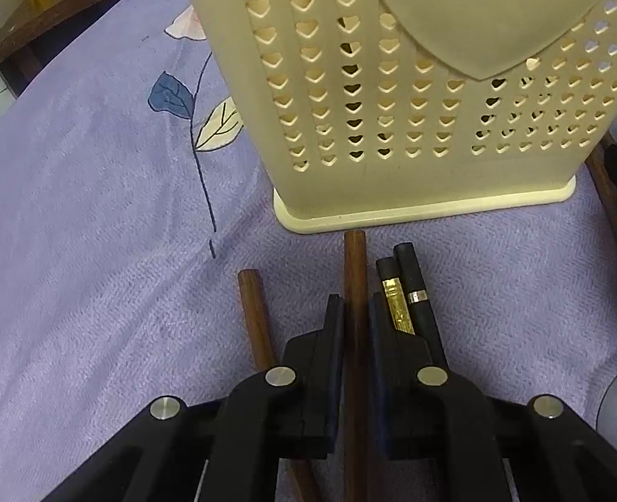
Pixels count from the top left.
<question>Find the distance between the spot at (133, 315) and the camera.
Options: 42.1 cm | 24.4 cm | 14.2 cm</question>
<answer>14.2 cm</answer>
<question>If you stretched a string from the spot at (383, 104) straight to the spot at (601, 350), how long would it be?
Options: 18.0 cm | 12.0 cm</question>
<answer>12.0 cm</answer>
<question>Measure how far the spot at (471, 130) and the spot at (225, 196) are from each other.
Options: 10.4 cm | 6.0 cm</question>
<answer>10.4 cm</answer>
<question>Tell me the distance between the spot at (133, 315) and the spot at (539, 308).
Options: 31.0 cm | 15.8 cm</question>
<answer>15.8 cm</answer>
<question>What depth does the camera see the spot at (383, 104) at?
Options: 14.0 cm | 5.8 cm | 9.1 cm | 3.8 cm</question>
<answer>9.1 cm</answer>
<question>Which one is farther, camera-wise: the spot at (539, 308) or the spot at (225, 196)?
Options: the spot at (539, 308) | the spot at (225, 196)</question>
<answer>the spot at (225, 196)</answer>
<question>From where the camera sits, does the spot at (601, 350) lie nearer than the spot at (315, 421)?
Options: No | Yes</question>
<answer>No</answer>
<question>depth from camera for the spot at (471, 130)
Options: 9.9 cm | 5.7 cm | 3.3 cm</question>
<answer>9.9 cm</answer>
